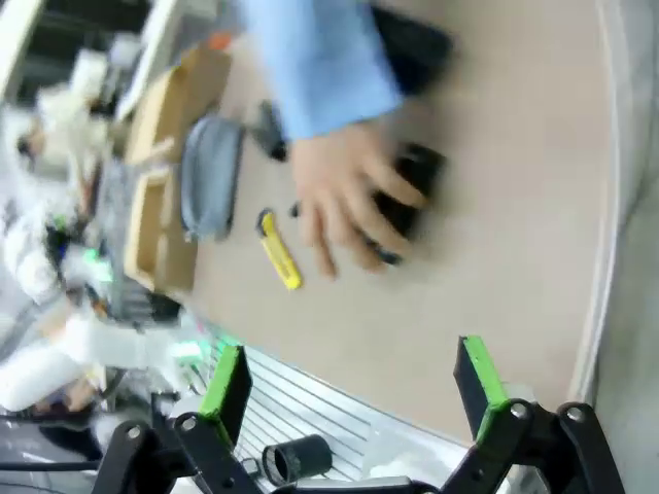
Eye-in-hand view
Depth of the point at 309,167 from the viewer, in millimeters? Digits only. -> 337
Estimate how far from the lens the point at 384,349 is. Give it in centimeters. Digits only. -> 38.1
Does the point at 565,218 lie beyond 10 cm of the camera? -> yes
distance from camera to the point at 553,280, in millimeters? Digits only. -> 264
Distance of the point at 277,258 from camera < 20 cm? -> no
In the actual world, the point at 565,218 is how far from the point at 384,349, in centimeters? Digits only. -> 22.0
